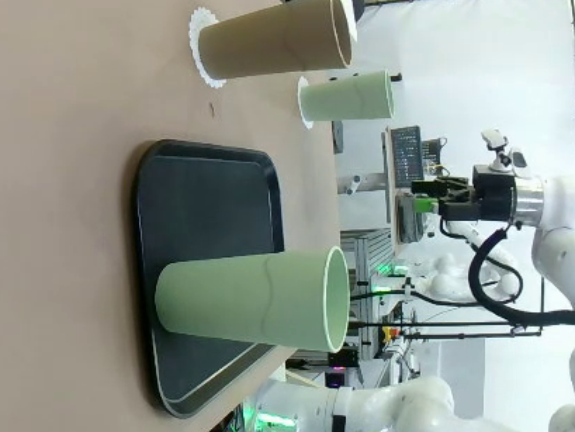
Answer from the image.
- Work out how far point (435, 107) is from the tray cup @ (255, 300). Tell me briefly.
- Around 276.3 cm, point to point.
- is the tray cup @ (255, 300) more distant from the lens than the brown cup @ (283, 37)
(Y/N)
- N
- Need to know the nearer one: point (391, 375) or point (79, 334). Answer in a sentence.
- Pretty sure it's point (79, 334).
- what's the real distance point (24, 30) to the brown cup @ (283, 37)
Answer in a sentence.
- My estimate is 28.0 cm.
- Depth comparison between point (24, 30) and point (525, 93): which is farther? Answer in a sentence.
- Point (525, 93) is farther.
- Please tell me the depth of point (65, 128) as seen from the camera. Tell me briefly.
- Roughly 34.0 cm from the viewpoint.
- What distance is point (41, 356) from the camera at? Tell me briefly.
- Somewhere near 30.4 cm.
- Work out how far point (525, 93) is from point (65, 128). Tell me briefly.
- Looks like 294.6 cm.
